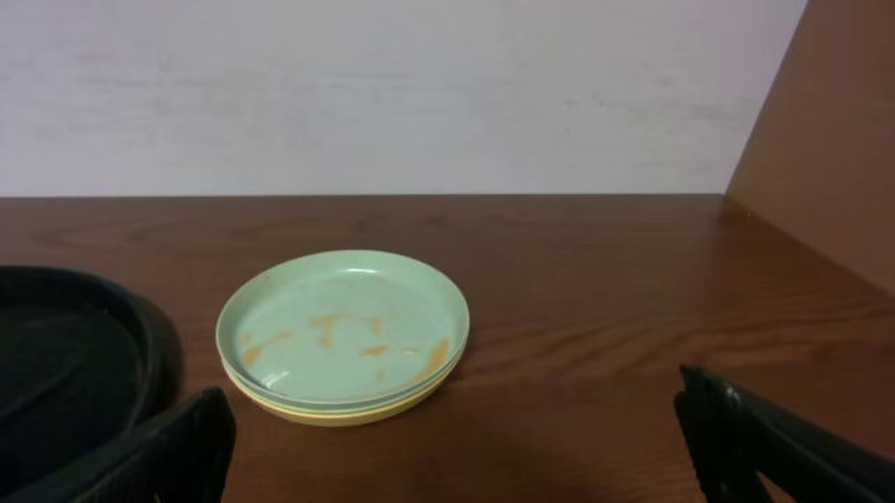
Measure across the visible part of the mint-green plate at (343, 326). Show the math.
Real size ≈ 18.1 cm
Edges: (217, 339), (468, 322)
Size in the image = sqrt((468 - 217)^2 + (339 - 322)^2) = 252 px
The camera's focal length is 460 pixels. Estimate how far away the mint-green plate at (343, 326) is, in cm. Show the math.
Distance from the camera = focal length * real size / size in the image = 460 * 18.1 / 252 = 33.0 cm
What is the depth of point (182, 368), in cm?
32.6
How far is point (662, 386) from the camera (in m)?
0.340
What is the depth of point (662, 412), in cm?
31.7
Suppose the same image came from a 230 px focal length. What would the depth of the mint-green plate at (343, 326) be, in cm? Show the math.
Distance from the camera = focal length * real size / size in the image = 230 * 18.1 / 252 = 16.5 cm
